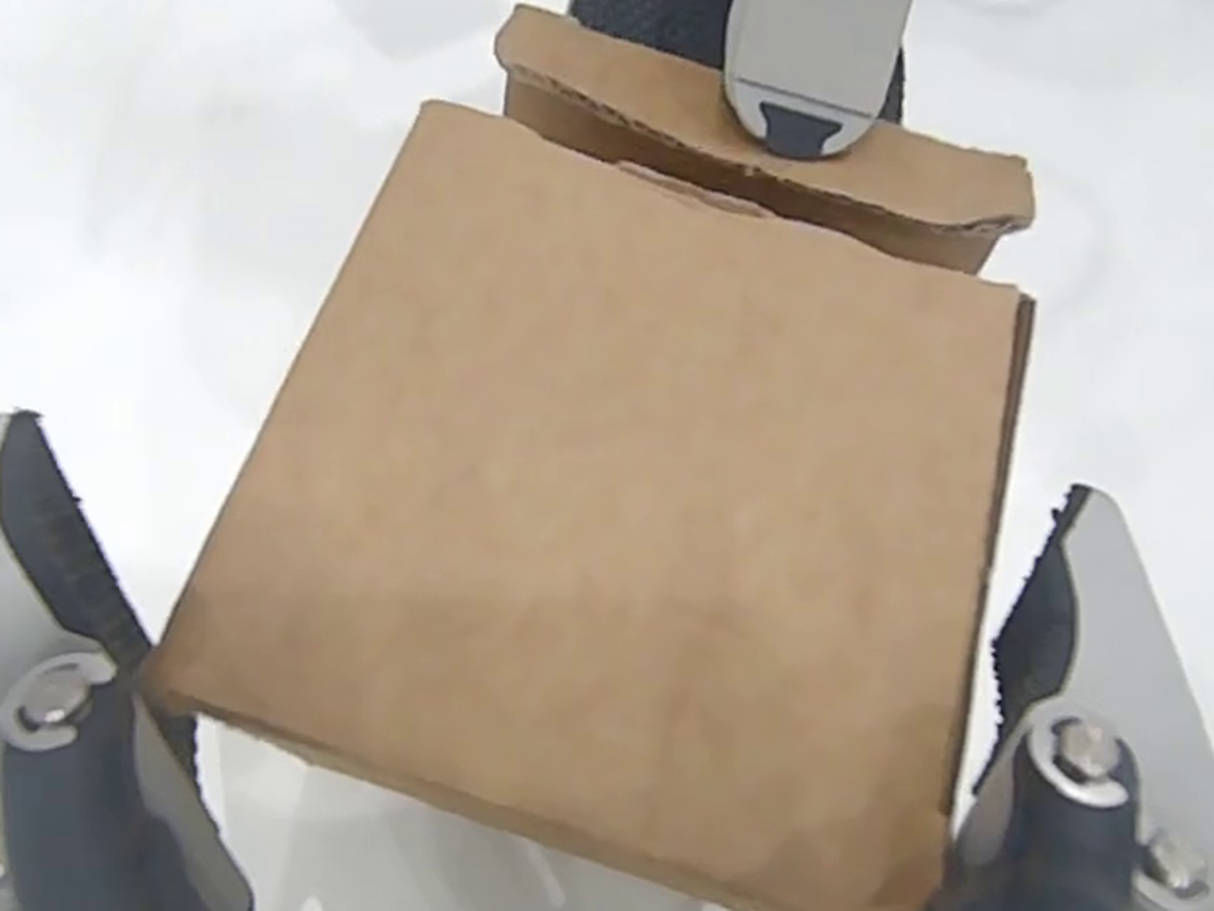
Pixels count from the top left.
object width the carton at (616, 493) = 0.085 meters
